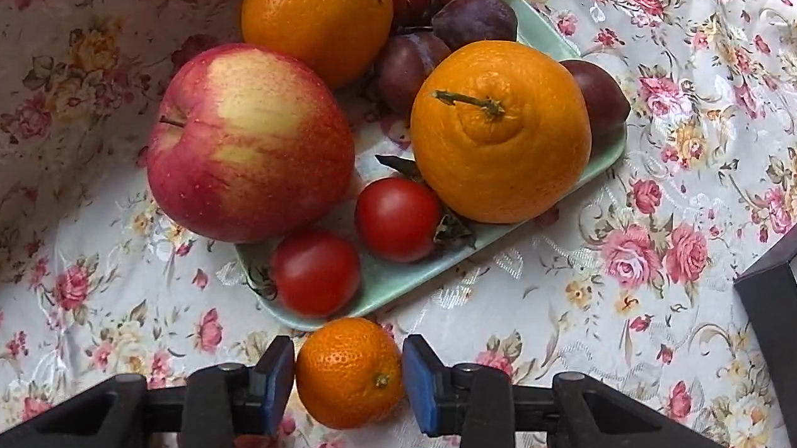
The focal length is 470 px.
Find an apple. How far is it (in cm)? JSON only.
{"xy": [251, 144], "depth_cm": 13.8}
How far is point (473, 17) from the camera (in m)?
0.190
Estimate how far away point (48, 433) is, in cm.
6.2
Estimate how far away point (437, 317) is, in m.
0.183
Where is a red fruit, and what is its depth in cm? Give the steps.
Position in the image: (314, 266)
Endpoints: (274, 252), (354, 294)
Size in the image = sqrt((354 - 274)^2 + (294 - 252)^2) = 90 px
True size: about 3.3 cm
Depth = focal length * true size / size in the image = 470 * 3.3 / 90 = 17.2 cm
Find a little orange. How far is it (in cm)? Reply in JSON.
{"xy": [349, 363], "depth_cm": 12.4}
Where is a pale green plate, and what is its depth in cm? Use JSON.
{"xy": [384, 281], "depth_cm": 18.6}
